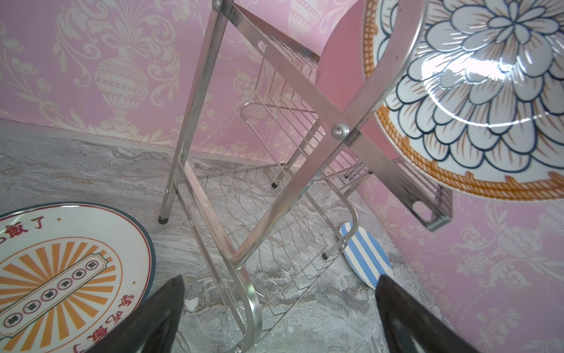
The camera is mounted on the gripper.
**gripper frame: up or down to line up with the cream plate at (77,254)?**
Down.

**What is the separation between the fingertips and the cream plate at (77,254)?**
32.4 centimeters.

